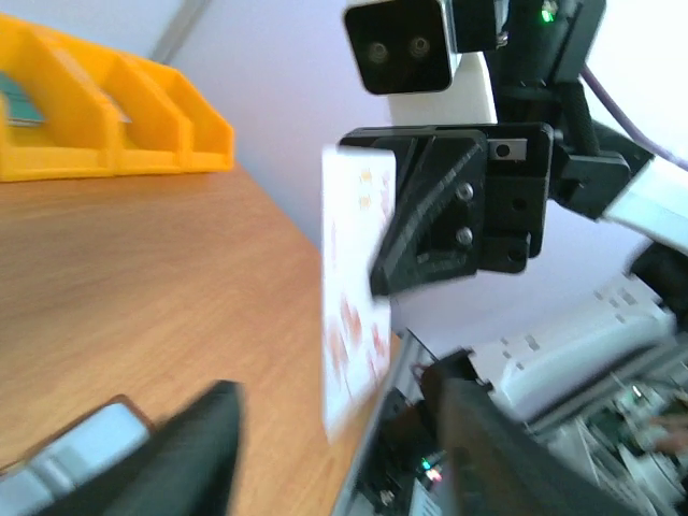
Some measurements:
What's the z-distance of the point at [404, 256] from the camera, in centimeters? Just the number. 15.1
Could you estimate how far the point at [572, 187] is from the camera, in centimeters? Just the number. 26.9
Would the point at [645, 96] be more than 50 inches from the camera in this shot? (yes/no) No.
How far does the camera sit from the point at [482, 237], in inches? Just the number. 7.9
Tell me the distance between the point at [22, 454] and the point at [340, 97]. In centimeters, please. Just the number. 66.7
